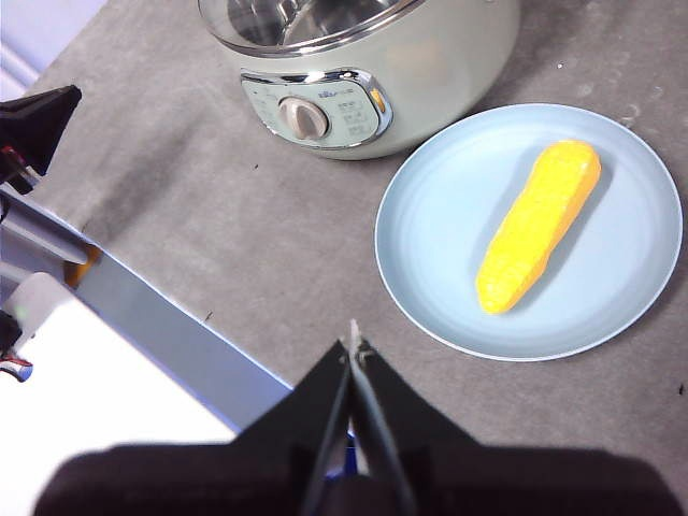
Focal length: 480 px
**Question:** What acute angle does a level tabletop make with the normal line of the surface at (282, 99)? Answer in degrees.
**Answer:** 17

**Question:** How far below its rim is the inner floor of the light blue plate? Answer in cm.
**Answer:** 1.9

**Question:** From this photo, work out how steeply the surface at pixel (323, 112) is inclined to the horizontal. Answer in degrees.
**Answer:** 83

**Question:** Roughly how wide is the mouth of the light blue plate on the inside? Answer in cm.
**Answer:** 19.1

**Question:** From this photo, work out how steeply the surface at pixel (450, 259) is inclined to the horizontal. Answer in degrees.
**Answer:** 2

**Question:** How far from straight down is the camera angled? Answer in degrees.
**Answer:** 34

